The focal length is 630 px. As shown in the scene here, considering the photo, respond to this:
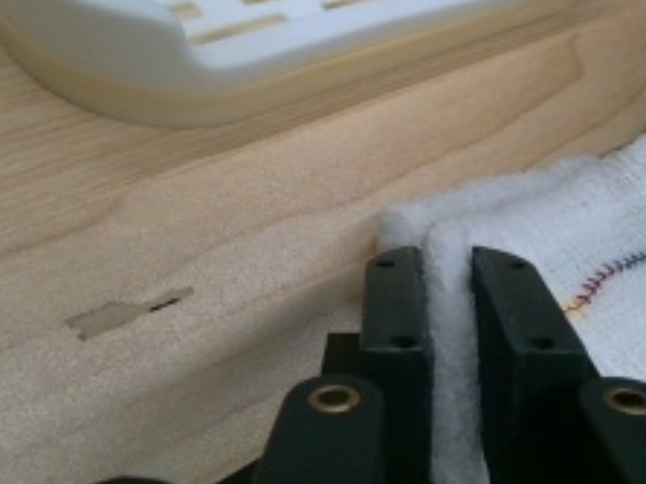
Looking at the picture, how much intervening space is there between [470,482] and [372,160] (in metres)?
0.07

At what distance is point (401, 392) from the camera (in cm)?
7.3

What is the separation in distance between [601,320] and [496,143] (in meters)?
0.06

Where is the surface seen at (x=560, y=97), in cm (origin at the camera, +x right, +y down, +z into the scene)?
(6.2, -3.8, 16.1)

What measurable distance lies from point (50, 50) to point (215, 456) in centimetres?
7.6

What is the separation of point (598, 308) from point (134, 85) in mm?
91

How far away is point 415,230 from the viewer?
11.4 centimetres

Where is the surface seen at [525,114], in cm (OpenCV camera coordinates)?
(5.1, -3.2, 15.4)

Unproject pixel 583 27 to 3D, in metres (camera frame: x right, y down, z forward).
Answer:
(0.077, -0.064, 0.182)

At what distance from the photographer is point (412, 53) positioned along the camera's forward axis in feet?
0.50

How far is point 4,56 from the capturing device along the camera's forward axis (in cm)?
12.9

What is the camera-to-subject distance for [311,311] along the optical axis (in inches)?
4.43

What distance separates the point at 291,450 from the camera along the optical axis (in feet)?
0.20

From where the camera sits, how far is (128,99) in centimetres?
12.1

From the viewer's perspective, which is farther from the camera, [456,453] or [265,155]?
[265,155]

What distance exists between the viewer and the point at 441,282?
9.6cm

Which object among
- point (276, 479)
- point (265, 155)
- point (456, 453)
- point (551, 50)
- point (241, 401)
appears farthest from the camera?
point (551, 50)

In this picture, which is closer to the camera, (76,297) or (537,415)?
(537,415)

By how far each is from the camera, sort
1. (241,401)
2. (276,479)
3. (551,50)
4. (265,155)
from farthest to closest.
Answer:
(551,50), (265,155), (241,401), (276,479)

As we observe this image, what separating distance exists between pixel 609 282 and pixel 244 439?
2.71 inches

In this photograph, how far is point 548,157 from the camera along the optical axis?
5.82 inches

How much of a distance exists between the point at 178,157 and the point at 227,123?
1.3 centimetres

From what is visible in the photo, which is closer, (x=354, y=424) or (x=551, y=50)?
(x=354, y=424)
